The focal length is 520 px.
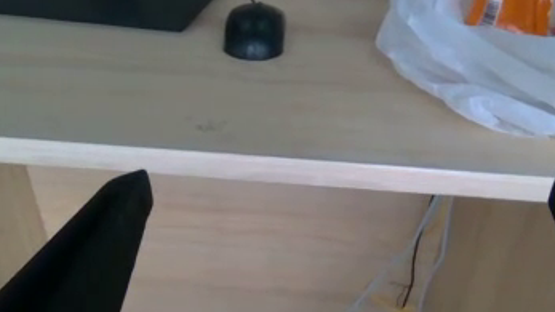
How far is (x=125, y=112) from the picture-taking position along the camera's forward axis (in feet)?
1.181

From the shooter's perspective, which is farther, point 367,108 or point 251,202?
point 251,202

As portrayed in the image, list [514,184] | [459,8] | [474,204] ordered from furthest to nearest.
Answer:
[474,204], [459,8], [514,184]

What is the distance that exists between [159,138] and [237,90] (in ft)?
0.285

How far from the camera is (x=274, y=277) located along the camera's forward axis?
3.249 feet

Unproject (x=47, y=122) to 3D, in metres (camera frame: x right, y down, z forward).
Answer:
(-0.143, -0.020, 0.345)

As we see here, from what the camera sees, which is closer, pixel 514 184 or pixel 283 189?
pixel 514 184

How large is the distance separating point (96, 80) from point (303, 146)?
0.560ft

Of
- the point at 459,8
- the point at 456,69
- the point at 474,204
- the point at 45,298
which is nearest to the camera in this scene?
the point at 45,298

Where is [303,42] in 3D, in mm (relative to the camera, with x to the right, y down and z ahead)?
(25, -101, 489)

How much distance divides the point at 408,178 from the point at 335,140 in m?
0.054

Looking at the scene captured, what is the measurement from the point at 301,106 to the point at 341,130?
4.2cm

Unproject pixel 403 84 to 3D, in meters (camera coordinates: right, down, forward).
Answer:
(0.102, -0.056, 0.418)

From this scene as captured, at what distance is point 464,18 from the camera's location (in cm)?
45.7

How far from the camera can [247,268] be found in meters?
0.983

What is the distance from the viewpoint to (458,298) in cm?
78.1

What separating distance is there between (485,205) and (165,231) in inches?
21.62

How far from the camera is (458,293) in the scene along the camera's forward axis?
30.80 inches

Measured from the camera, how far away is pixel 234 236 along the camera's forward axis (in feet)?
3.094

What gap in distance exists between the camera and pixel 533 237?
1.848 feet

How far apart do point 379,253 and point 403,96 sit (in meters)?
0.587

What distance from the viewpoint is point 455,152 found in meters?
0.328
